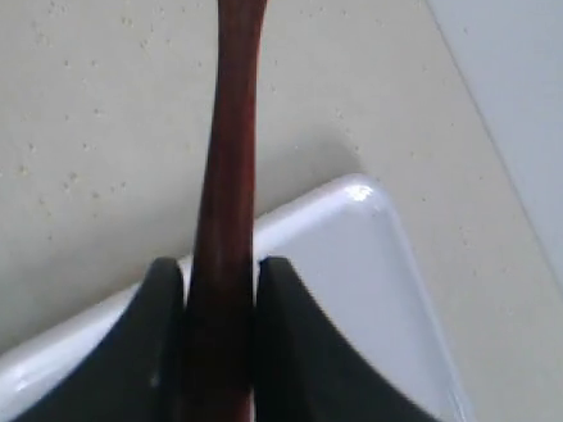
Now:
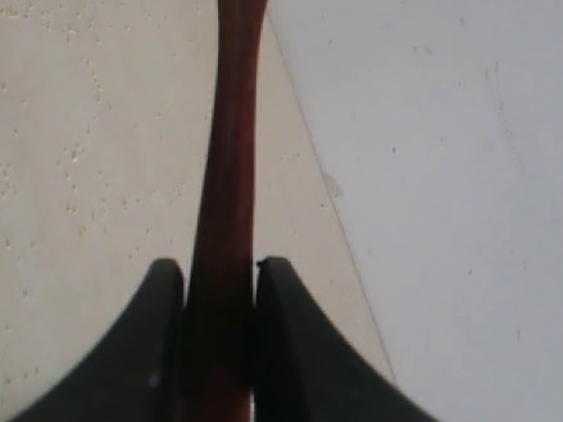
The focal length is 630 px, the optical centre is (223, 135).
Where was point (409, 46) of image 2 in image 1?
out of view
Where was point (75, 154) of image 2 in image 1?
out of view
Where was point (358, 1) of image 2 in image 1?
out of view
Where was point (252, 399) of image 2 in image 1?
on the gripper
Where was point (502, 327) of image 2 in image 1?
out of view
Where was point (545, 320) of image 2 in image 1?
out of view
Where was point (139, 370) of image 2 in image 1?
on the gripper
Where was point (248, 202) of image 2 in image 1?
on the gripper
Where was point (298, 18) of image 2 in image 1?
out of view
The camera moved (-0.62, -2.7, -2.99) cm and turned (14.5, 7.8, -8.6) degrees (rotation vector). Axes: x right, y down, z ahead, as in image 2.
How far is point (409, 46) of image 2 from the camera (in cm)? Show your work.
Same point in image 1: out of view, so can't triangulate
Estimated depth ≈ 45.1 cm
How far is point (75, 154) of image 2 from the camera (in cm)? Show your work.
Same point in image 1: out of view, so can't triangulate
Estimated depth ≈ 35.6 cm
